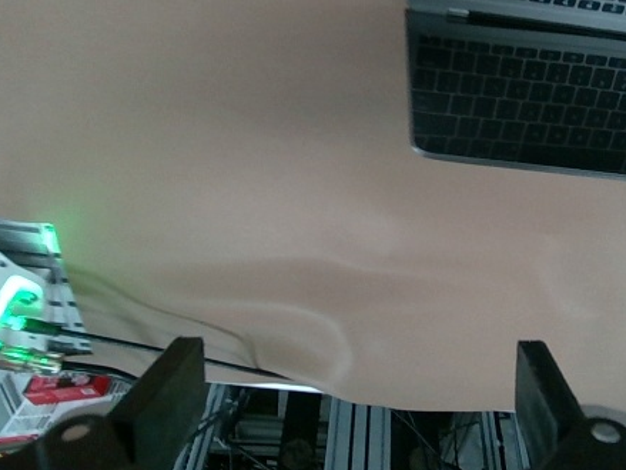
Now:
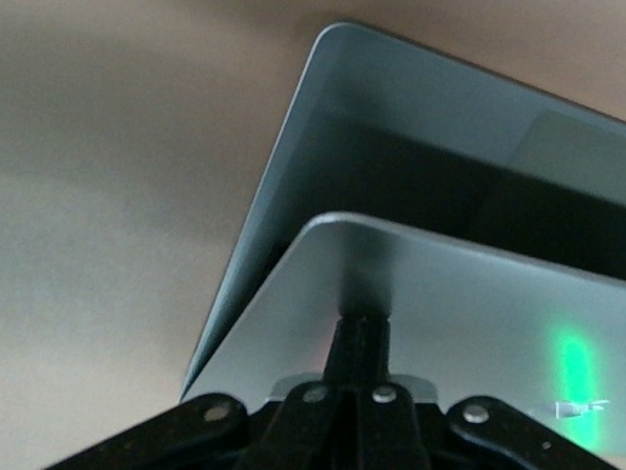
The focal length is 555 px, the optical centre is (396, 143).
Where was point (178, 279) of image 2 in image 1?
out of view
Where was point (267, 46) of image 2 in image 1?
out of view
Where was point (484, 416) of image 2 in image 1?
on the gripper
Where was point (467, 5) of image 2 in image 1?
out of view
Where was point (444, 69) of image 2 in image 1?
out of view
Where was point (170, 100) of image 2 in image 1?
out of view
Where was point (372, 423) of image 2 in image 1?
on the gripper
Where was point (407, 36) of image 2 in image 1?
out of view
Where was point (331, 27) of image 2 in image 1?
out of view
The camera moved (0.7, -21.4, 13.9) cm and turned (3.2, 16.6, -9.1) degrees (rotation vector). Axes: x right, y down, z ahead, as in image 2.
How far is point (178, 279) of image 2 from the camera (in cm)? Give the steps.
Match in image 1: out of view, so can't triangulate
Estimated depth ≈ 22.7 cm
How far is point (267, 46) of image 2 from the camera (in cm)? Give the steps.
Match in image 1: out of view, so can't triangulate
Estimated depth ≈ 17.9 cm
